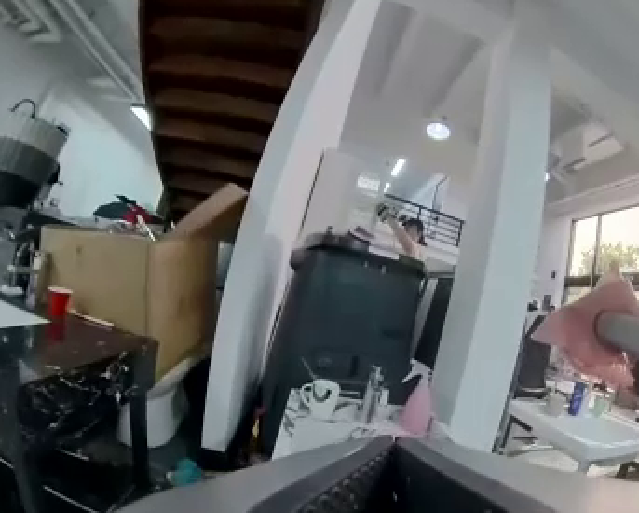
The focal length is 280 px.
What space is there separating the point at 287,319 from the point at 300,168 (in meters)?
0.742

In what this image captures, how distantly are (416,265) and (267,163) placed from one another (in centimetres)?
70.3

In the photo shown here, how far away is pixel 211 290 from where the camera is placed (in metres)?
1.179

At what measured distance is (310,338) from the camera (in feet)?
3.363

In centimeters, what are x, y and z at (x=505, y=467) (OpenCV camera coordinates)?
(5.3, 6.2, 5.7)

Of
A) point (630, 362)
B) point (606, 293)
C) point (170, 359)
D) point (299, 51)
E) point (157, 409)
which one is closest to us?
point (630, 362)

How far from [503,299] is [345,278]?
0.583 m

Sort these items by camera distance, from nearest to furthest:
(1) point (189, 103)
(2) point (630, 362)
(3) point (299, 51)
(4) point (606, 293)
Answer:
(2) point (630, 362)
(4) point (606, 293)
(3) point (299, 51)
(1) point (189, 103)

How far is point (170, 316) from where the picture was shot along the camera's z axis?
0.900 metres

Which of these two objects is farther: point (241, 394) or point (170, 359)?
point (241, 394)

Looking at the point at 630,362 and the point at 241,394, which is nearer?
the point at 630,362

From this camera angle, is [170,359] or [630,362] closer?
[630,362]

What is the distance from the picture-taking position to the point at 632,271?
2943 mm

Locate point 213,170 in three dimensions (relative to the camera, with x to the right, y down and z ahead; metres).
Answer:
(-0.958, -0.770, 2.567)

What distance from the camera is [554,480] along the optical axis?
4.4 cm

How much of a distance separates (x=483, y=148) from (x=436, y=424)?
113.2 cm

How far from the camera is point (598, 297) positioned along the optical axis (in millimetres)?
158

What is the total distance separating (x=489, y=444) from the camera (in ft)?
2.426

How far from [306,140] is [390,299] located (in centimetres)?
84.4

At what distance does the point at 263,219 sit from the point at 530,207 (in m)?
0.986

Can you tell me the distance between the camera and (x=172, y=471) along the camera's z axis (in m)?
0.851

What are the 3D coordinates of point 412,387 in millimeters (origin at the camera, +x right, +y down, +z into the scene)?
(262, 383, 734)

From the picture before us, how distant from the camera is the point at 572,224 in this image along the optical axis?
14.526ft
